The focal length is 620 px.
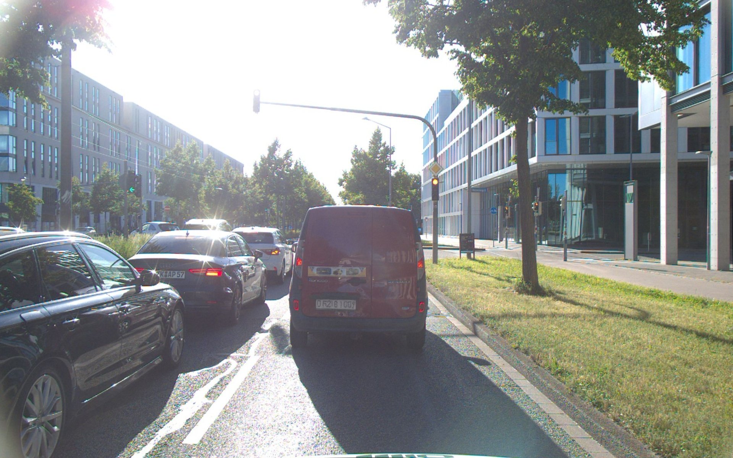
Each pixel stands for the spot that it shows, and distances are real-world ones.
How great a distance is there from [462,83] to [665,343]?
338 inches

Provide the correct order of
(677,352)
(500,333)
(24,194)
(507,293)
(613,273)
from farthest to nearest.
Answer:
(24,194)
(613,273)
(507,293)
(500,333)
(677,352)

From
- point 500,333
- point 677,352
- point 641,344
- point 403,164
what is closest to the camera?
point 677,352

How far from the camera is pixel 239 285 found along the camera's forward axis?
9.63 m

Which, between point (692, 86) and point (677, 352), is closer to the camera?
point (677, 352)

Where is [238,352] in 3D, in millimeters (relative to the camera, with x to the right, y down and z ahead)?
(-1636, 1477, 7515)

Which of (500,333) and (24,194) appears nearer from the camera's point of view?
(500,333)

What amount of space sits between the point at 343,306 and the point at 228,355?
147 cm

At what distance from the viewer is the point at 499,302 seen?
11.4m

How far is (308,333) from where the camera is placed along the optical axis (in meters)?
7.71

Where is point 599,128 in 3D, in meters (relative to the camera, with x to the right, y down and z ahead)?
(18.05, -7.36, 48.98)

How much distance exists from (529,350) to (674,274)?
56.8ft

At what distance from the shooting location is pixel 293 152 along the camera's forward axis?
69066mm

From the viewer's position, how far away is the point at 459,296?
1256 centimetres

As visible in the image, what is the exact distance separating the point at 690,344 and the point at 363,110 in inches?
686

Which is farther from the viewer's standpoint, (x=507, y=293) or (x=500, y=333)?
(x=507, y=293)

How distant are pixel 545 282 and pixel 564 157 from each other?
114ft

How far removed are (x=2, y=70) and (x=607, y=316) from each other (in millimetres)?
12486

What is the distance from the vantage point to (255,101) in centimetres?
2310

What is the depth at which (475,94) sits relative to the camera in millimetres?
14259

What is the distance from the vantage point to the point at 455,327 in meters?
9.90

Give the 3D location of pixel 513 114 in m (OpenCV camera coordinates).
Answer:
(3.26, -2.44, 14.27)

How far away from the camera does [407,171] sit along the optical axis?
66365 mm
